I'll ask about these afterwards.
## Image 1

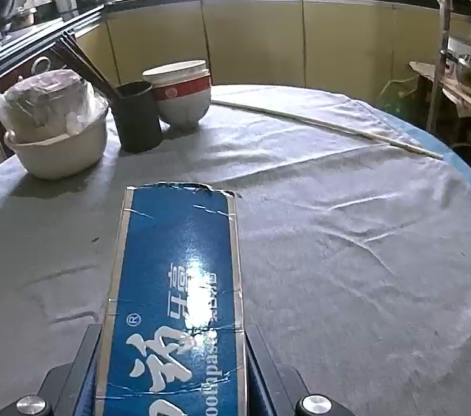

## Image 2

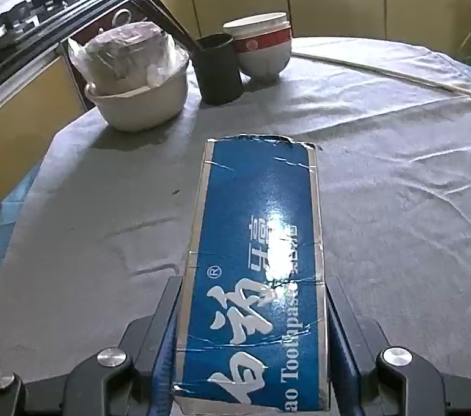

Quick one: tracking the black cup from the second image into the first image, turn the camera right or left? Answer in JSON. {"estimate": "left"}
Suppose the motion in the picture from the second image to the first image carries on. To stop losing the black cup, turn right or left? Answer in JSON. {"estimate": "left"}
